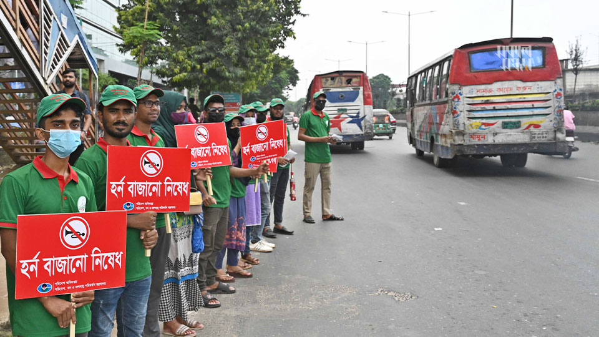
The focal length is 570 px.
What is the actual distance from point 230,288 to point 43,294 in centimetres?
309

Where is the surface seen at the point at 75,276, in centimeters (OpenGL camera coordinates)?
(-102, -50, -260)

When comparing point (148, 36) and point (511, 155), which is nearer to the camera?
point (511, 155)

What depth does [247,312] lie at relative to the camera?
490cm

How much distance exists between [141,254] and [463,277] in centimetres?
365

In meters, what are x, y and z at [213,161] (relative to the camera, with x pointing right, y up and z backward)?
(-0.76, 0.06, -5.01)

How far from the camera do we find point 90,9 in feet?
135

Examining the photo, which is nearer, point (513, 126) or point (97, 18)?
point (513, 126)

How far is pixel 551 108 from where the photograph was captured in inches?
530

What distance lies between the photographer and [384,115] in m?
31.5

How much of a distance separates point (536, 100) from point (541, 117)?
0.42 meters

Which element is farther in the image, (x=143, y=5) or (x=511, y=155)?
(x=143, y=5)

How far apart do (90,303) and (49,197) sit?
1.80 ft

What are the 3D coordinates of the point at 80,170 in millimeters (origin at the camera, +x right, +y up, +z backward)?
(-1143, -11, -2969)

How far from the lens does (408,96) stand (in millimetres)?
21797

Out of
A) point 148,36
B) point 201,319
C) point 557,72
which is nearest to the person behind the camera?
point 201,319

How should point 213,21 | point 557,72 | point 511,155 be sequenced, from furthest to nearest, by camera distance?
point 213,21 > point 511,155 > point 557,72

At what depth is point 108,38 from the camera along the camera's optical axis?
145 feet

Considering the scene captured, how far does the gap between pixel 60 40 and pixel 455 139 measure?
908 centimetres

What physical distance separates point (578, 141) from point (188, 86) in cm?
1762

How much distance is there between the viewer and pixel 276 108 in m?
7.76

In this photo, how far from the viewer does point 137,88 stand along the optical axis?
382 centimetres

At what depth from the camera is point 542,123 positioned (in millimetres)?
13453
